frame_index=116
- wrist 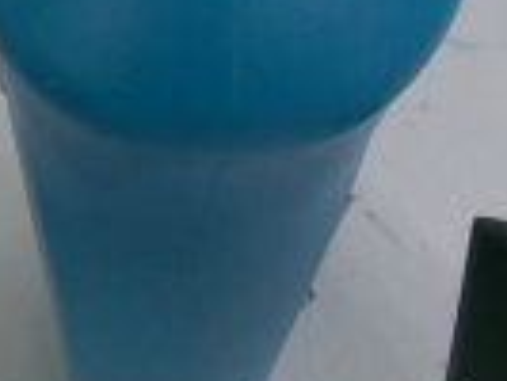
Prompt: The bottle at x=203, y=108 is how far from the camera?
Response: approx. 7.2 centimetres

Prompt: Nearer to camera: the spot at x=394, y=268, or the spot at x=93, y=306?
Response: the spot at x=93, y=306

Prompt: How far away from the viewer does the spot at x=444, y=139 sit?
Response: approx. 26.6 centimetres

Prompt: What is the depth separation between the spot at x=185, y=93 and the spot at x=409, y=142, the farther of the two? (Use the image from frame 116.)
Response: approx. 19.2 centimetres

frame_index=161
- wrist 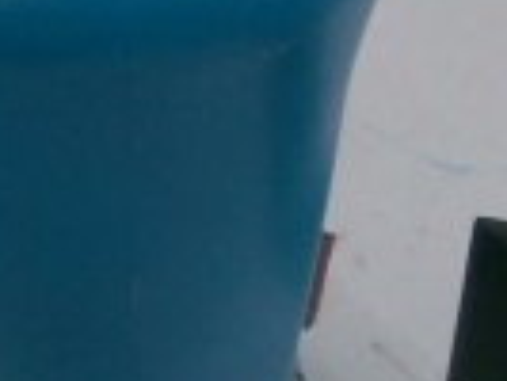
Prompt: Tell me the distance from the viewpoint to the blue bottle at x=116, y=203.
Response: approx. 6.6 centimetres

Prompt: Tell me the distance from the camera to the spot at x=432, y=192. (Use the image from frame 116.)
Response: approx. 25.6 centimetres

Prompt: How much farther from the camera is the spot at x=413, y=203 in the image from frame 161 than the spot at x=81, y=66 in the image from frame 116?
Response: 18.7 centimetres

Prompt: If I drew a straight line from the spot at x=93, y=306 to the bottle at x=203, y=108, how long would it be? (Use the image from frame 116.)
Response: approx. 4.9 centimetres

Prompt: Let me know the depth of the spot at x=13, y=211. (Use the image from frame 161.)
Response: approx. 6.7 centimetres

